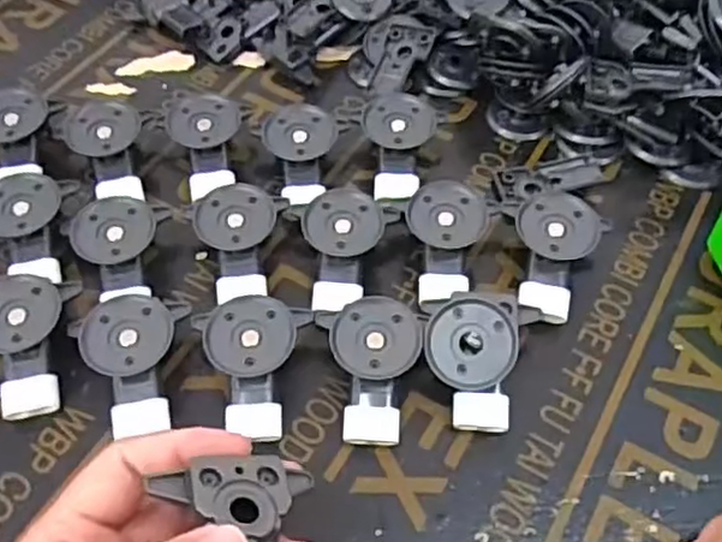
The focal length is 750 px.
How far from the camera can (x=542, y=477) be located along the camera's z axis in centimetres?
35.0

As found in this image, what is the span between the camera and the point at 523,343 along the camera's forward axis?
15.51 inches

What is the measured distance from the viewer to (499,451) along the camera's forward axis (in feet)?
1.172

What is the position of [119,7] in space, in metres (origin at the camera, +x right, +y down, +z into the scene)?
(-0.174, -0.190, 0.541)

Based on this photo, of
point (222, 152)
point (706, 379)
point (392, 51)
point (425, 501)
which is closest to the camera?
point (425, 501)

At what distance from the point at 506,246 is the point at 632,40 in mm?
160

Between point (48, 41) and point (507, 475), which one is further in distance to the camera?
point (48, 41)

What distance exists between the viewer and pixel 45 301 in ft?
1.217

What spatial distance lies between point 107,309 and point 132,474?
122 mm

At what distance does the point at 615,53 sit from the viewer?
46.5 centimetres

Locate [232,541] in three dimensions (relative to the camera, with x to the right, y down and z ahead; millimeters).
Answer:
(-40, 84, 234)

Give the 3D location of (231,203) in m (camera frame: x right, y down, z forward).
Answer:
(-0.070, -0.036, 0.405)

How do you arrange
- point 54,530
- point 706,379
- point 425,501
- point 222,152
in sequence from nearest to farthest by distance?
1. point 54,530
2. point 425,501
3. point 706,379
4. point 222,152

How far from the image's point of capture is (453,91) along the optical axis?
497 mm

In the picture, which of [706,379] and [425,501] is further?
[706,379]

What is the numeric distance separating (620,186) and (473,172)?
3.41 inches

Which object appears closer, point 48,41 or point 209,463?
point 209,463

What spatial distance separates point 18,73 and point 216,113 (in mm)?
160

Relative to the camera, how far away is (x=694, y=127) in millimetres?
455

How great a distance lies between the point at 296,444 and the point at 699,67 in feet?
1.037

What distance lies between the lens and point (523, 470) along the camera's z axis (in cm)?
35.1

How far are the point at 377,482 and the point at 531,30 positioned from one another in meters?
0.278

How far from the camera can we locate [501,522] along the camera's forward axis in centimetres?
33.8
